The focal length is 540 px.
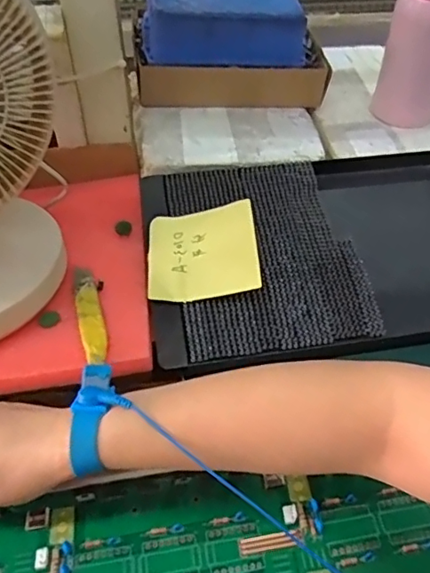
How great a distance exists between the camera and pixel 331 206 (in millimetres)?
556

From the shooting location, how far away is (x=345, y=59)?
762 mm

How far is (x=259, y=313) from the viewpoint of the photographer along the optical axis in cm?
48.6

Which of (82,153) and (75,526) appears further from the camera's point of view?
(82,153)

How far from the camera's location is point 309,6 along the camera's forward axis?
3.664ft

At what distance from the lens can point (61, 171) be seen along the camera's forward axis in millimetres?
601

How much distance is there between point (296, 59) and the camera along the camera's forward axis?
0.64 metres

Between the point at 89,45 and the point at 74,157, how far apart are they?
126 millimetres

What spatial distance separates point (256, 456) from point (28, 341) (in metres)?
0.23

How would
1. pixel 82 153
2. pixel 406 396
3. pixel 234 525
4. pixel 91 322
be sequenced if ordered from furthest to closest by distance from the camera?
pixel 82 153 → pixel 91 322 → pixel 234 525 → pixel 406 396

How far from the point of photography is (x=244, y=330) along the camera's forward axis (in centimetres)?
48.0

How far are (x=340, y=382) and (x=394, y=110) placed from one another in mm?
438

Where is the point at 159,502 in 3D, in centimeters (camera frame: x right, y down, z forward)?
(-4.2, 16.4, 42.1)

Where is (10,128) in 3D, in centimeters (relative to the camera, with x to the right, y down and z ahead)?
(-15.6, -12.1, 41.1)

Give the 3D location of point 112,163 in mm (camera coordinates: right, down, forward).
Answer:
(-117, -141, 615)

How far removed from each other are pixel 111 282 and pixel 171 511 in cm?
20.8

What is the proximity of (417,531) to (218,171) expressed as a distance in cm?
37.6

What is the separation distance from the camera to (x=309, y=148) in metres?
0.62

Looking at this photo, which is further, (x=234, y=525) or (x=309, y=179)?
(x=309, y=179)

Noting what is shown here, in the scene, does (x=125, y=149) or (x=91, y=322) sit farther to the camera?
(x=125, y=149)

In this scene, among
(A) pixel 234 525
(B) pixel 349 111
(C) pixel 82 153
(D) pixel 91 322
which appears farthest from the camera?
(B) pixel 349 111

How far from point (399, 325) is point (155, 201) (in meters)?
0.27

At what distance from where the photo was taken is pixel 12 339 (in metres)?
0.47
